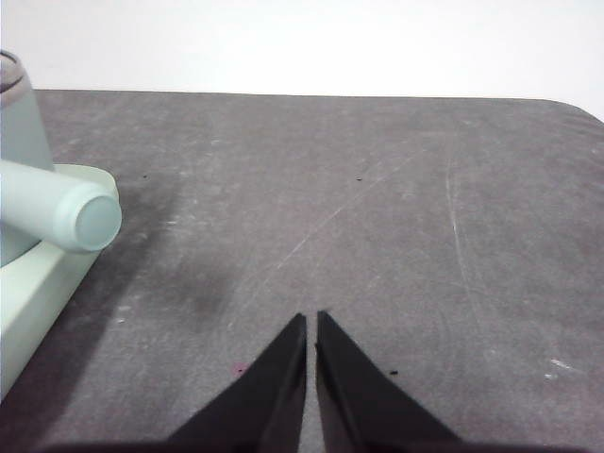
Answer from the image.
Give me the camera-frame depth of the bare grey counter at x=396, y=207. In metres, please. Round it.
0.41 metres
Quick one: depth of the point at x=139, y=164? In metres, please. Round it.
0.46 metres
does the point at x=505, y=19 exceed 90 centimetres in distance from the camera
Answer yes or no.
No
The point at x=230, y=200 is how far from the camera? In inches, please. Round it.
16 inches
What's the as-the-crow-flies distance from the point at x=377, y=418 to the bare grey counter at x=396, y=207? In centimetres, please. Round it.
34 centimetres
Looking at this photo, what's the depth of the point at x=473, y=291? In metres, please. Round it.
0.31 metres
